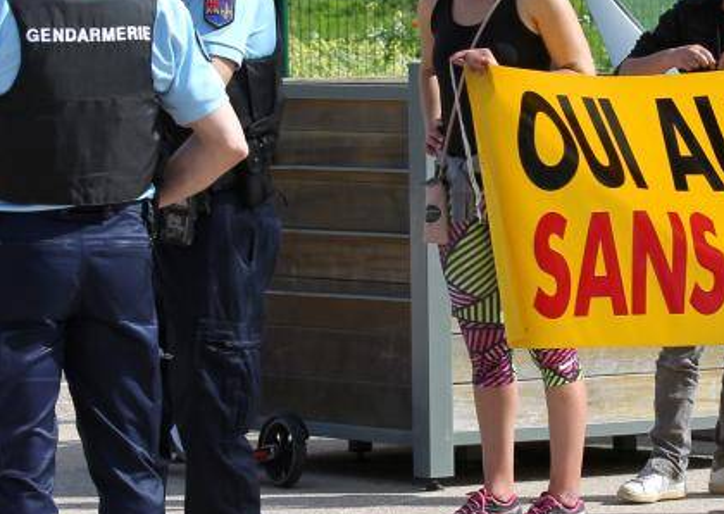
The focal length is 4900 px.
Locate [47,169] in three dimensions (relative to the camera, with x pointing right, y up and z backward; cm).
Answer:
(-64, 18, -993)

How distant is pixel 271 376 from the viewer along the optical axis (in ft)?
56.4

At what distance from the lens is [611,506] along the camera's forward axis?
15.5m

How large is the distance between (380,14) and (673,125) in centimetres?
2859

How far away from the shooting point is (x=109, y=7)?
10.0 metres

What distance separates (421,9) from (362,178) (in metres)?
1.82

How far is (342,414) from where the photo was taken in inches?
656

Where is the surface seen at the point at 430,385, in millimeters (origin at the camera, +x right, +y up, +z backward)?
(221, -416, -15876)

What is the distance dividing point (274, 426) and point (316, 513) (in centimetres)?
97

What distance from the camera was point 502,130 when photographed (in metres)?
13.6

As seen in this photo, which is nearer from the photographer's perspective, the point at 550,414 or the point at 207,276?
the point at 207,276

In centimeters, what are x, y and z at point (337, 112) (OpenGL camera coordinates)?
(-8, 49, -1652)

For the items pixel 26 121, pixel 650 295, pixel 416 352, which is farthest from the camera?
pixel 416 352

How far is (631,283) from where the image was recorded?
44.4 feet

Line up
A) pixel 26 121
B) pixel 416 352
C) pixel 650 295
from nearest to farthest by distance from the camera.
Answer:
pixel 26 121, pixel 650 295, pixel 416 352

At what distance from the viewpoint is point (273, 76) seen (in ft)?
38.6

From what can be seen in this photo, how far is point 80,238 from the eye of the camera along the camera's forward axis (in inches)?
396

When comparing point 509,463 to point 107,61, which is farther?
point 509,463

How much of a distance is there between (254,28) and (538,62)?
260cm

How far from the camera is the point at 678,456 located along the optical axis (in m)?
15.7

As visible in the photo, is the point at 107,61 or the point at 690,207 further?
the point at 690,207

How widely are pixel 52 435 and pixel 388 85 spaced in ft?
20.0

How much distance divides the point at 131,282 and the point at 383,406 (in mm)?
6259
